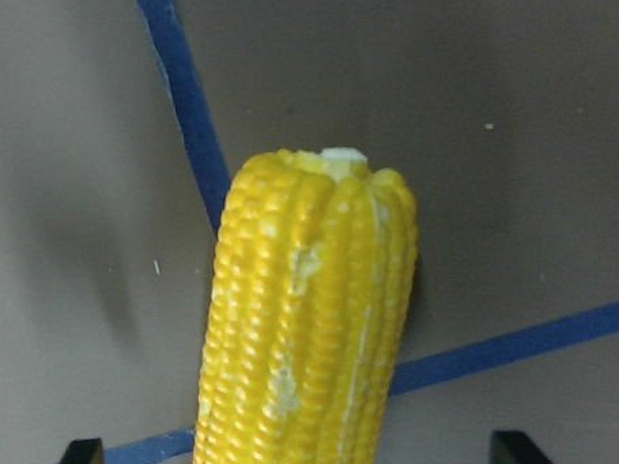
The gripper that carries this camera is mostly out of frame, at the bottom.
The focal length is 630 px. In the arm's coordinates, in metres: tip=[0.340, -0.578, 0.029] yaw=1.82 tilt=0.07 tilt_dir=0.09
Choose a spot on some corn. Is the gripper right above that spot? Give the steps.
Corn: pixel (302, 358)
Spot straight below the gripper: (292, 449)
Gap right in the image: about 0.003 m
Gap up in the image: about 0.027 m
Image right, in the arm's axes = (cos(yaw), sin(yaw)) = (cos(1.82), sin(1.82)) = (-0.247, 0.969)
Image up, in the arm's axes = (-sin(yaw), cos(yaw)) = (-0.969, -0.247)
Move = gap right * image right + gap up * image up = 0.003 * (-0.247, 0.969) + 0.027 * (-0.969, -0.247) = (-0.027, -0.004) m
Goal = tip + move = (0.340, -0.578) + (-0.027, -0.004) = (0.313, -0.582) m
Distance to move = sqrt((-0.027)^2 + (-0.004)^2) = 0.027 m
Lined up (within 0.02 m)? 0.027 >= 0.02, so no
